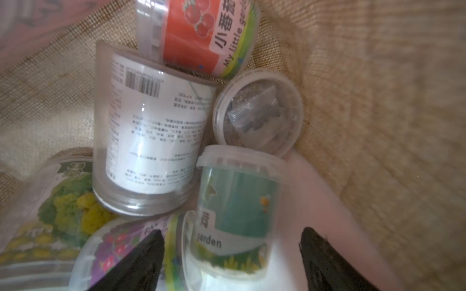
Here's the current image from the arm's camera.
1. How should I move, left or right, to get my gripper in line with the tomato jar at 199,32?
left
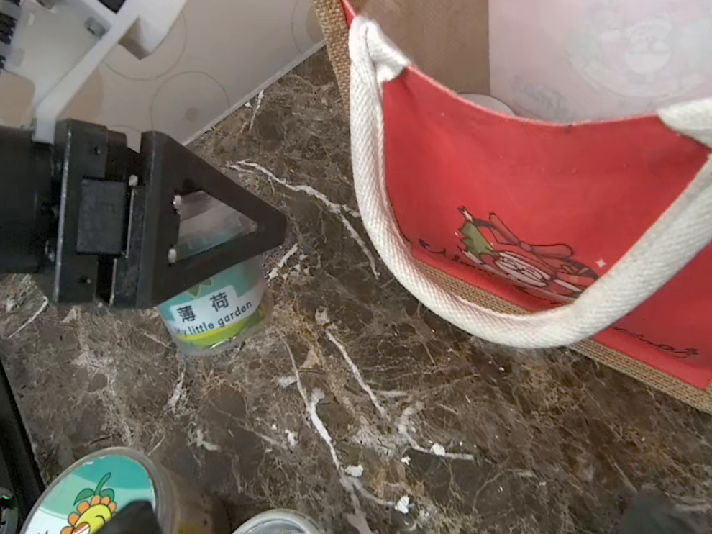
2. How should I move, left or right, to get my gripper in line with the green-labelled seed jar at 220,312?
left
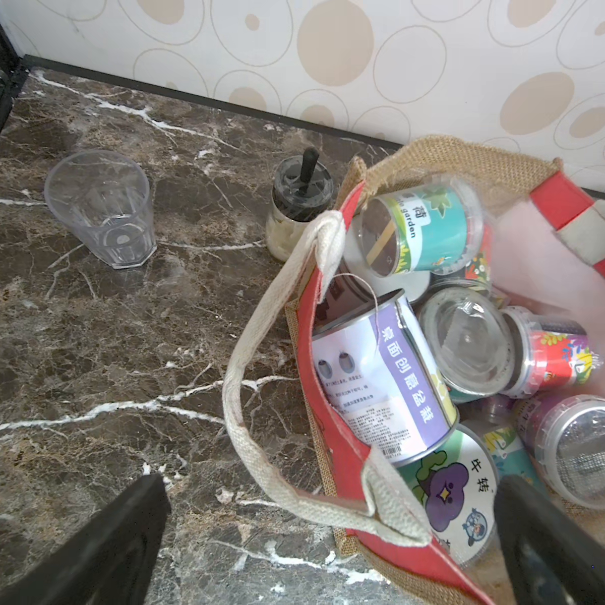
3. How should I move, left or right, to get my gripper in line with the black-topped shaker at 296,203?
left
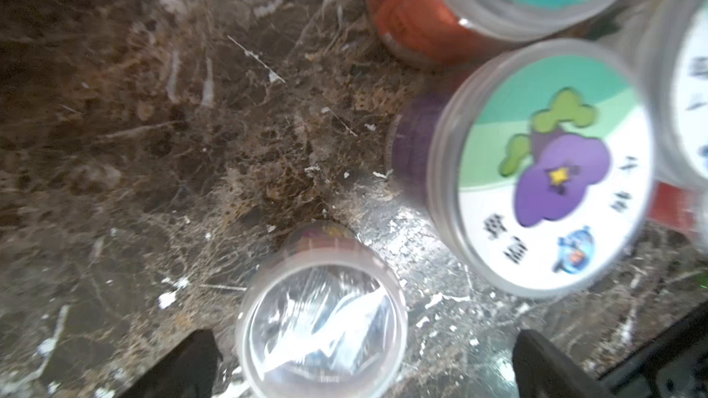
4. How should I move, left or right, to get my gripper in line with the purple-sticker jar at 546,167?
right
